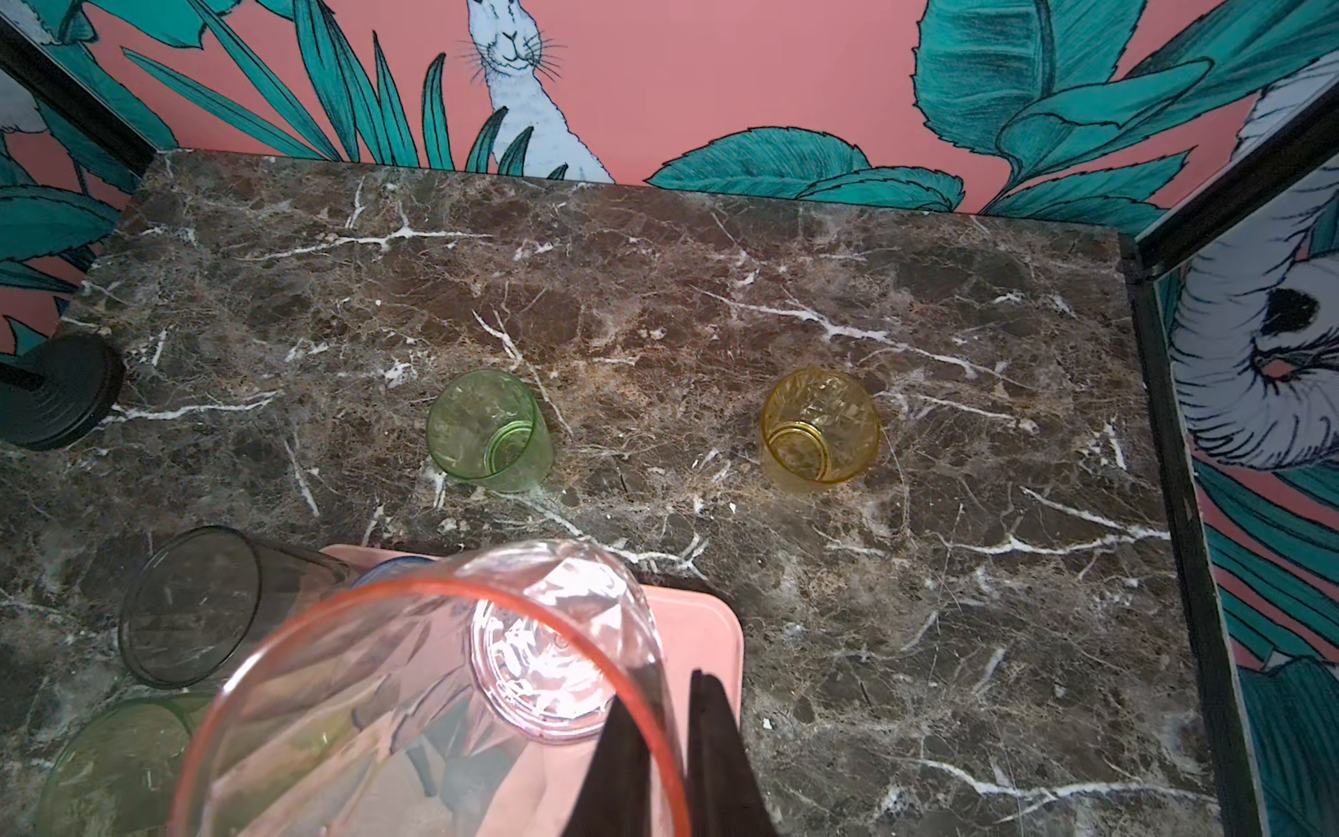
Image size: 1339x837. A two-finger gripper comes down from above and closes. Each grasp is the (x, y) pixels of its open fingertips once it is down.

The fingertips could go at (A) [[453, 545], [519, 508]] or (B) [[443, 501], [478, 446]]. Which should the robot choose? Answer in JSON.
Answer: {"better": "B", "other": "misses"}

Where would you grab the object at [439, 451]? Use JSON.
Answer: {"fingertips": [[504, 458], [506, 504]]}

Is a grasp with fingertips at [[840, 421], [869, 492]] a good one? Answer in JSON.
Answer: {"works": false, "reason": "slips"}

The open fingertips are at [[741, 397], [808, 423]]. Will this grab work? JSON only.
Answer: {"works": true}

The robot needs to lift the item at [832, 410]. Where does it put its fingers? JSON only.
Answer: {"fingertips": [[811, 445], [894, 468]]}

